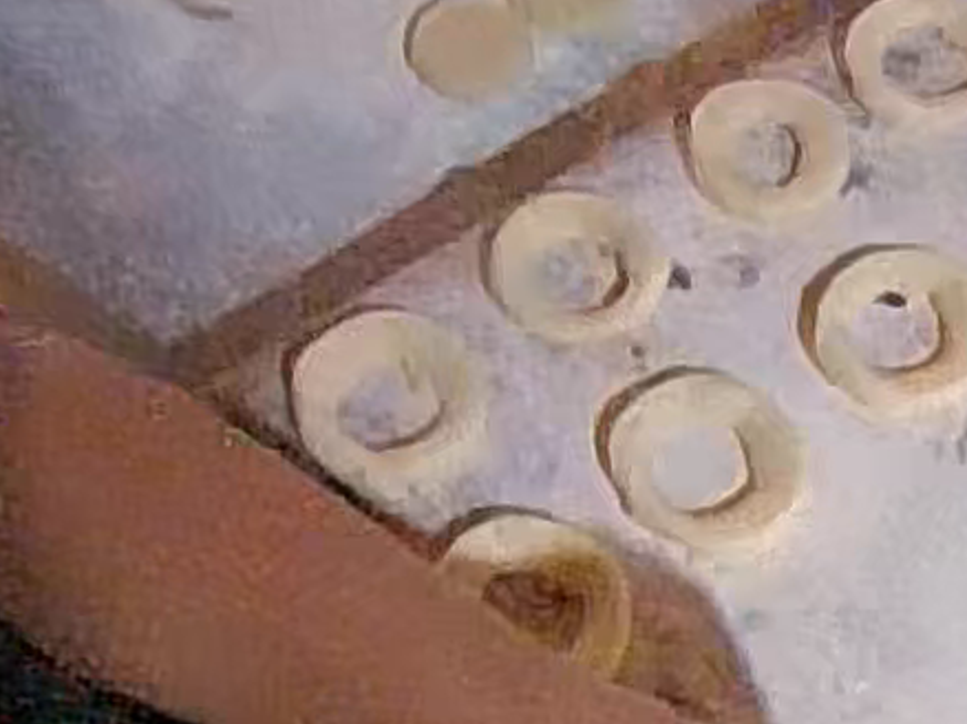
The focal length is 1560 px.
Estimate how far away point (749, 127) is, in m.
0.56
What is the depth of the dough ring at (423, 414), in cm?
51.7
